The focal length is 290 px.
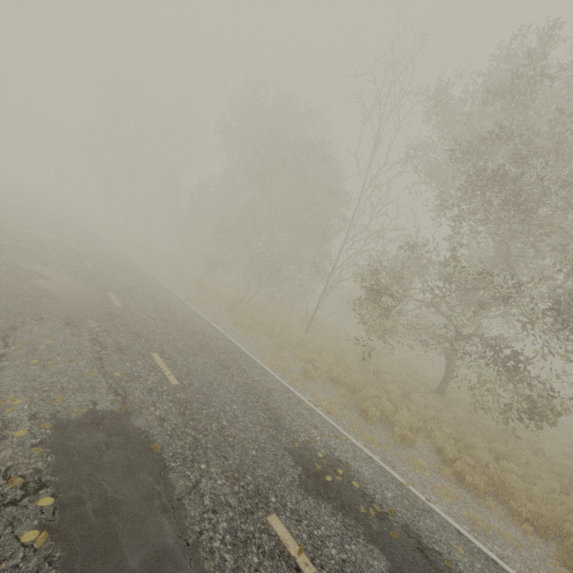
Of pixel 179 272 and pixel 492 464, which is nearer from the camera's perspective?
pixel 492 464

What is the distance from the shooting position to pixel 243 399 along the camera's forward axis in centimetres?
698

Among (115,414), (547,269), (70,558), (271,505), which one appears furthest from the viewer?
(547,269)

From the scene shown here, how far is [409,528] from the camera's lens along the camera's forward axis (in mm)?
4926

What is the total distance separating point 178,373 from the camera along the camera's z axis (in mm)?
7020

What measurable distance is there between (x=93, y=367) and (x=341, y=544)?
5.61 metres

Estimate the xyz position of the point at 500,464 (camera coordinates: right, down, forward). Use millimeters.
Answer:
(6666, 5525, 8906)

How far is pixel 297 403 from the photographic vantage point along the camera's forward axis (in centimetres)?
798

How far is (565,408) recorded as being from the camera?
8961mm

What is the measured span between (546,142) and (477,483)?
1113 cm

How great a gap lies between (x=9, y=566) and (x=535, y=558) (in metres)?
8.60

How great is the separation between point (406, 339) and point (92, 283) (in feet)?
40.8

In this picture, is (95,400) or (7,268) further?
(7,268)

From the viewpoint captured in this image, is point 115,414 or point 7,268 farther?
point 7,268

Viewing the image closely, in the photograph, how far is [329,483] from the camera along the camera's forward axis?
522 centimetres

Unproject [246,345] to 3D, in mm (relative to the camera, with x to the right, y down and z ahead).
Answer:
(-1626, 2394, 11695)

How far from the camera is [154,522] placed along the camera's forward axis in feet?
11.4

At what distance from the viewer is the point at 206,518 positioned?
3.75m

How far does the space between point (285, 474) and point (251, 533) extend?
4.42 ft

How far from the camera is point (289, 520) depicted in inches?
164

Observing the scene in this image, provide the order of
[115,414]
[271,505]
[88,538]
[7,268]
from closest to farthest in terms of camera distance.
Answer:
[88,538] → [271,505] → [115,414] → [7,268]

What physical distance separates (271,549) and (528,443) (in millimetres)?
12864

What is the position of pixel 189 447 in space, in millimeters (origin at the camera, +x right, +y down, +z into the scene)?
(-1641, 2715, 4840)
